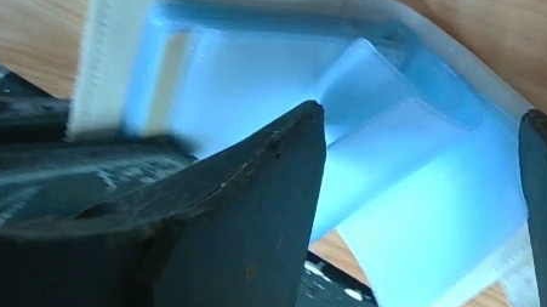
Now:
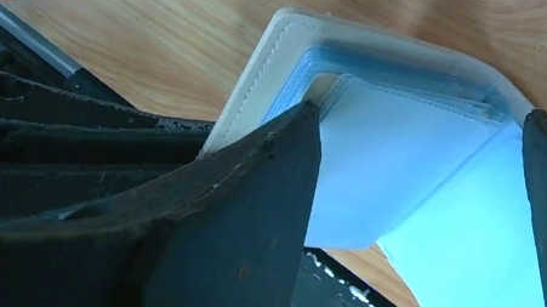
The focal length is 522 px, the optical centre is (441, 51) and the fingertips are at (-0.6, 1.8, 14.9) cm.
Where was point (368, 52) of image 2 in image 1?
[229, 1]
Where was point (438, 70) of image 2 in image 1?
[325, 13]
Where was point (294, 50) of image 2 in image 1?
[136, 8]
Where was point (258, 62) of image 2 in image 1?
[96, 26]
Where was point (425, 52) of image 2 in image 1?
out of view
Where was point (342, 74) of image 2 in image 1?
[194, 27]
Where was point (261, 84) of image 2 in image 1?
[111, 52]
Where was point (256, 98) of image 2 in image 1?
[111, 69]
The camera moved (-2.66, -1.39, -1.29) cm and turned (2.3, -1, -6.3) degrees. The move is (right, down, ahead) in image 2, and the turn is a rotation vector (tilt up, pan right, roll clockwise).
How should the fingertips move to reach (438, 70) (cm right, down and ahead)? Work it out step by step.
In image 1: (325, 13)
Lens distortion: small
Without the rotation = (325, 13) rotated by (-2.3, 1, 6.3) degrees = (338, 22)
Disparity in x = 338 - 438 = -100 px
Pixels from centre = 338 - 441 = -103 px
Depth = (focal length * move right - pixels from centre * move ahead) / disparity = (522 * (-2.66) - (-103) * (-1.29)) / (-100) = (-1388.52 - 132.87) / (-100) = -1521.39 / (-100) = 15.2 cm
Right of the camera = (x - centre x) * depth / focal length = (438 - 441) * 15.2 / 522 = -0.1 cm
Down from the camera = (y - centre y) * depth / focal length = (70 - 51) * 15.2 / 522 = 0.6 cm
Offset = (right, down, depth) - fingertips = (-0.1, 0.6, 15.2) - (-0.6, 1.8, 14.9) = (0.5, -1.2, 0.3) cm
Between the fingers? maybe
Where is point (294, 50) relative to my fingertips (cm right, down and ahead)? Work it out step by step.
In image 1: (136, 8)
Lens distortion: small
Without the rotation = (136, 8) rotated by (-2.3, 1, 6.3) degrees = (154, -3)
Disparity in x = 154 - 294 = -140 px
Pixels from centre = 154 - 441 = -287 px
Depth = (focal length * move right - pixels from centre * move ahead) / disparity = (522 * (-2.66) - (-287) * (-1.29)) / (-140) = (-1388.52 - 370.23) / (-140) = -1758.75 / (-140) = 12.6 cm
Right of the camera = (x - centre x) * depth / focal length = (294 - 441) * 12.6 / 522 = -3.5 cm
Down from the camera = (y - centre y) * depth / focal length = (50 - 51) * 12.6 / 522 = 0.0 cm
Offset = (right, down, depth) - fingertips = (-3.5, 0.0, 12.6) - (-0.6, 1.8, 14.9) = (-2.9, -1.8, -2.3) cm
Between the fingers? no
